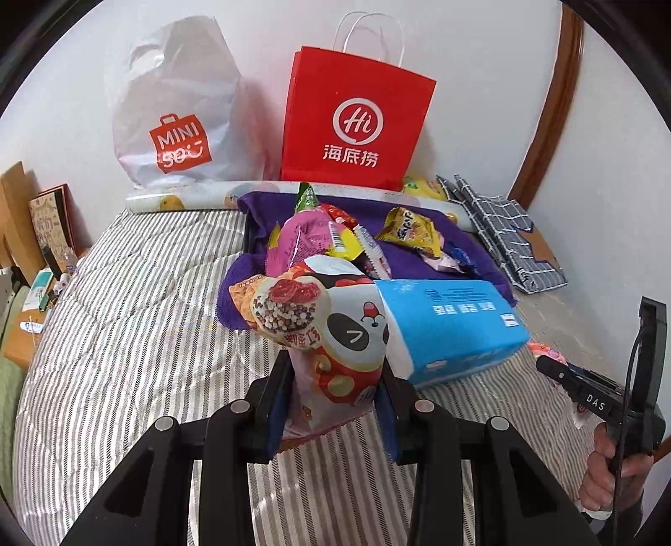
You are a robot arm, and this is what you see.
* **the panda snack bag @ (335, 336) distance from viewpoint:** 84 millimetres
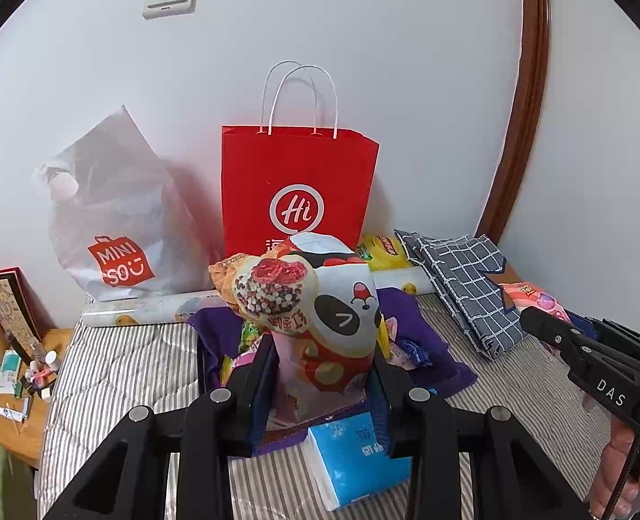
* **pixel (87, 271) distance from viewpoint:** 322 millimetres
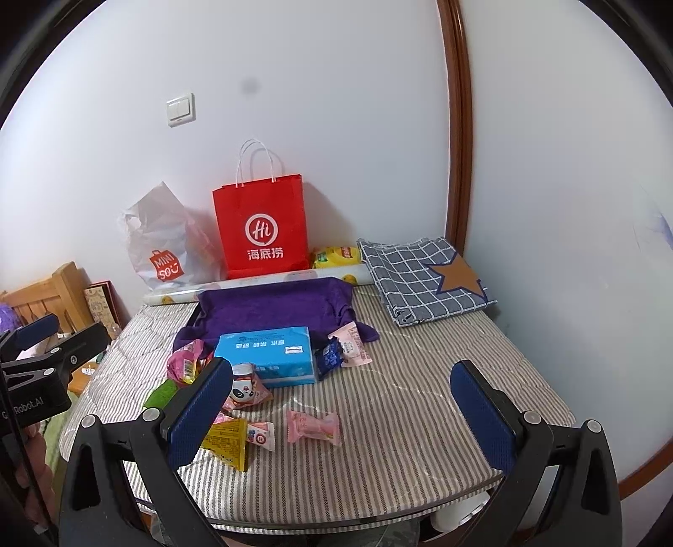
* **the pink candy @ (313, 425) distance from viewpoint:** 301 millimetres
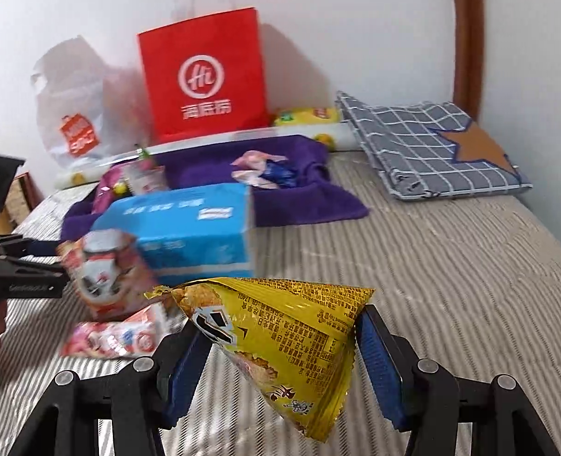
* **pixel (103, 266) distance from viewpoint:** 161 millimetres
